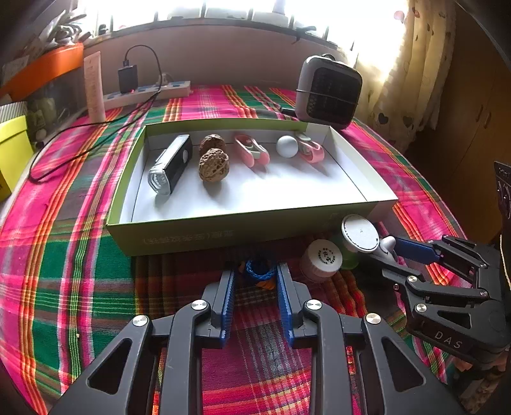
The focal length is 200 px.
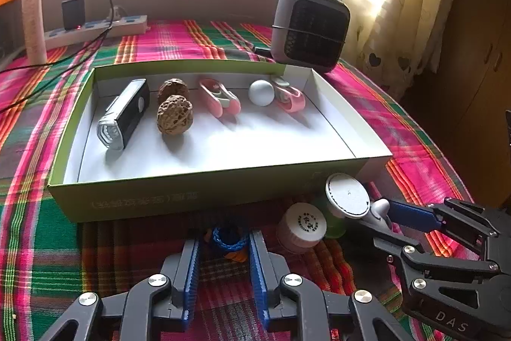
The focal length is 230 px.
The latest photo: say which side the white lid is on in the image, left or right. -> right
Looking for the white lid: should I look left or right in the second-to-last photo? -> right
